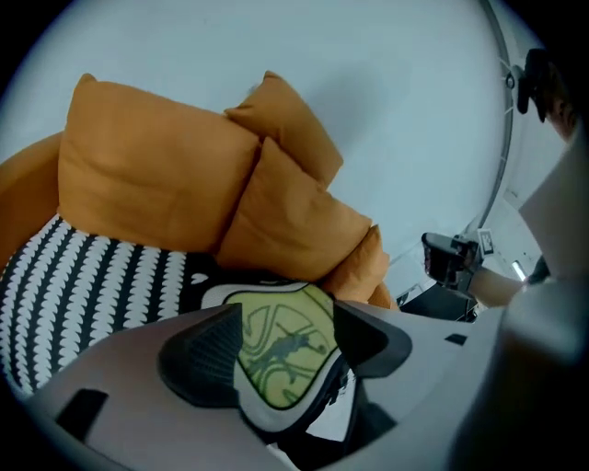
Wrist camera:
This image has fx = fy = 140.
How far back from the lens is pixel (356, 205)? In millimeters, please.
Roughly 597 millimeters.
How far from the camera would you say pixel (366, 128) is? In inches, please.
Roughly 14.4 inches.
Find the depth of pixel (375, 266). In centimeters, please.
Roughly 54.9 centimeters.
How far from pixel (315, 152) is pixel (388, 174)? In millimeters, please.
Roughly 430 millimeters.
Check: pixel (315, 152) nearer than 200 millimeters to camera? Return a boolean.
False
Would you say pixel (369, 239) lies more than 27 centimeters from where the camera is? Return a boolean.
True
